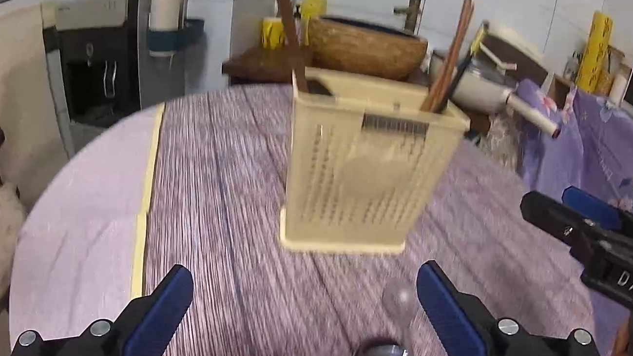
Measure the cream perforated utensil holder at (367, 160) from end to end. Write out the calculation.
Physical size ≈ 16.9 cm
Edges: (366, 252), (384, 79)
Size in the image = sqrt((384 - 366)^2 + (252 - 79)^2) = 174 px
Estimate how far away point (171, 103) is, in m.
0.506
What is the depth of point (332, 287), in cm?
25.5
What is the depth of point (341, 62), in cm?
77.7
